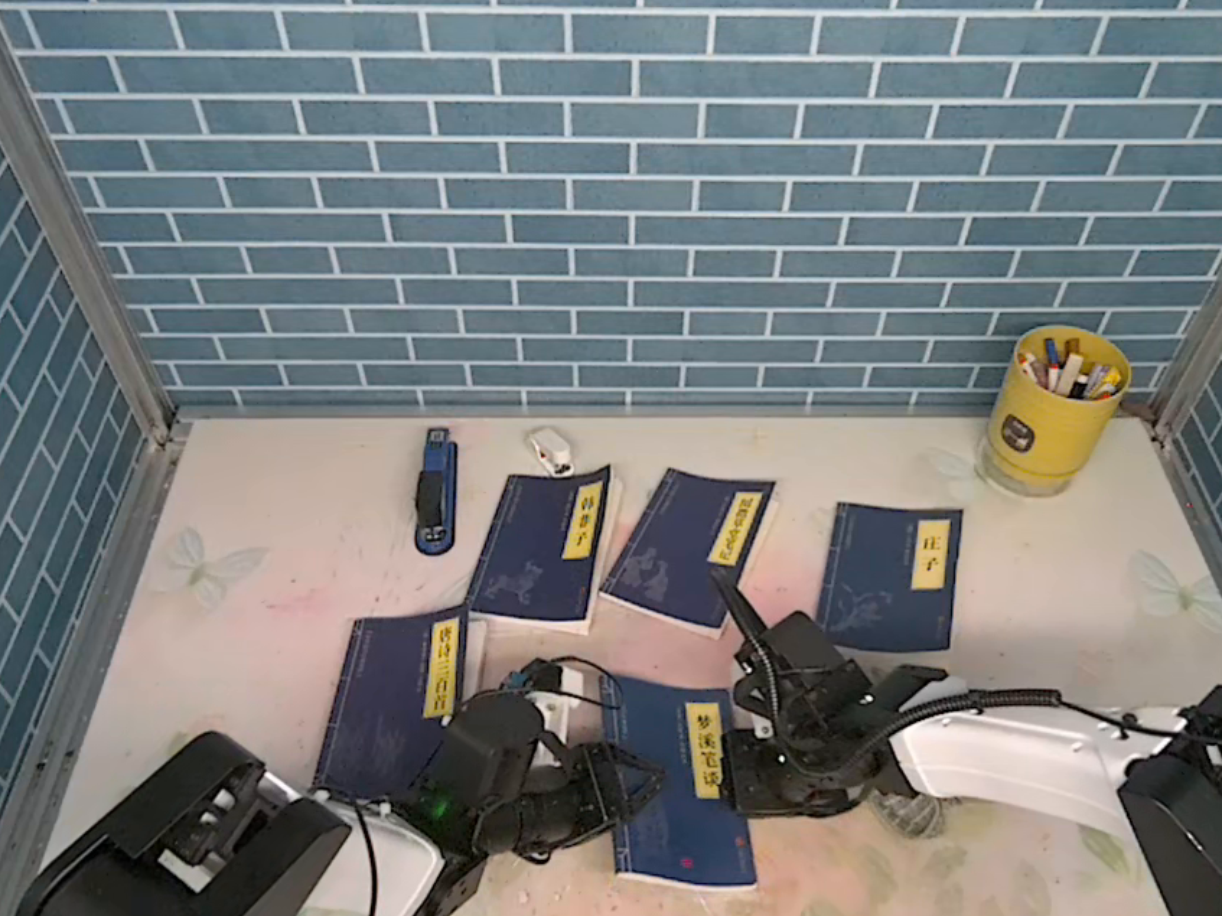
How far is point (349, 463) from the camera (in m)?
1.190
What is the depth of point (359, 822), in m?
0.578
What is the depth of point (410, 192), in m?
1.048
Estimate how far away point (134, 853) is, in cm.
48.8
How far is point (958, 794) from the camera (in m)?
0.641
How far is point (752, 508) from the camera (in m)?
1.106
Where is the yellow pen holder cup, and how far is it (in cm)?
(1051, 408), 106.8 cm
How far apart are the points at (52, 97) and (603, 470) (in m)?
0.622
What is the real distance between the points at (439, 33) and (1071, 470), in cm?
76.9
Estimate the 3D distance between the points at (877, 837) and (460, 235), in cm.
70.2
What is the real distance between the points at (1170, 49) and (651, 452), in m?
0.624
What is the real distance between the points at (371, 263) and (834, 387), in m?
0.543
